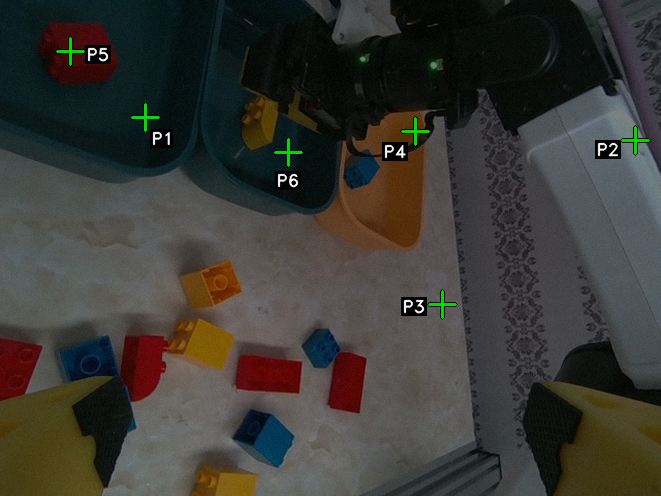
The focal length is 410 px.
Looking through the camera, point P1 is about 360 millimeters away.
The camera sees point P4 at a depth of 601 millimeters.
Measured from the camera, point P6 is 478 millimeters away.
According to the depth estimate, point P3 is 676 millimeters from the camera.
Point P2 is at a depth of 222 millimeters.
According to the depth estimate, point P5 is 295 millimeters from the camera.
